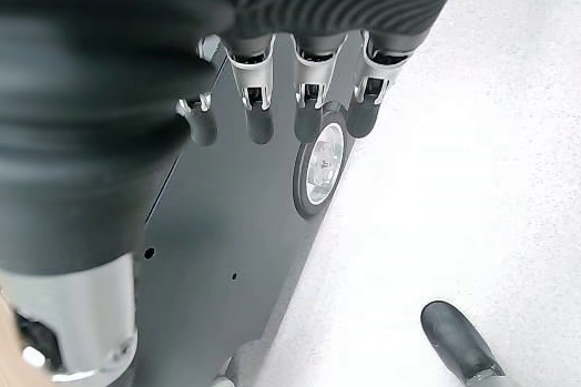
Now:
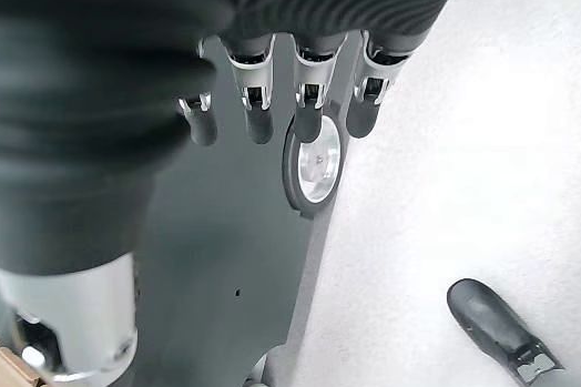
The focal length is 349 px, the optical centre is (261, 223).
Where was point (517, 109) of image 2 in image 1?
[508, 152]
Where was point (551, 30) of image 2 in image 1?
[547, 89]
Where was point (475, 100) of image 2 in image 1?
[472, 138]
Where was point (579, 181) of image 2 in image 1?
[553, 225]
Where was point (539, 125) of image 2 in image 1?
[525, 171]
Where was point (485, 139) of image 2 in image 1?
[476, 174]
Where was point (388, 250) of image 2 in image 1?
[373, 262]
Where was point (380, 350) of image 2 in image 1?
[351, 358]
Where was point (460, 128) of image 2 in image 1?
[456, 160]
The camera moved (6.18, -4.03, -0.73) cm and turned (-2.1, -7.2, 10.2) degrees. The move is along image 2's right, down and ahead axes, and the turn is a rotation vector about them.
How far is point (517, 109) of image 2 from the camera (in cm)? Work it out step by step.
Match in image 1: (508, 152)
Lens distortion: small
Corrected for the turn = (508, 152) rotated by (2.1, 7.2, -10.2) degrees = (563, 78)
Disparity in x = 563 − 517 = 46 px
Pixels from centre = 563 − 261 = 302 px
Depth = (focal length × move right − pixels from centre × move ahead) ÷ disparity = (349 × 6.18 − 302 × (-0.73)) ÷ 46 = (2156.82 − (-220.46)) ÷ 46 = 2377.28 ÷ 46 = 51.7 cm
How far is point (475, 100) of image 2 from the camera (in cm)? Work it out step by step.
Match in image 1: (472, 138)
Lens distortion: small
Corrected for the turn = (472, 138) rotated by (2.1, 7.2, -10.2) degrees = (518, 72)
Disparity in x = 518 − 475 = 43 px
Pixels from centre = 518 − 261 = 257 px
Depth = (focal length × move right − pixels from centre × move ahead) ÷ disparity = (349 × 6.18 − 257 × (-0.73)) ÷ 43 = (2156.82 − (-187.61)) ÷ 43 = 2344.43 ÷ 43 = 54.5 cm
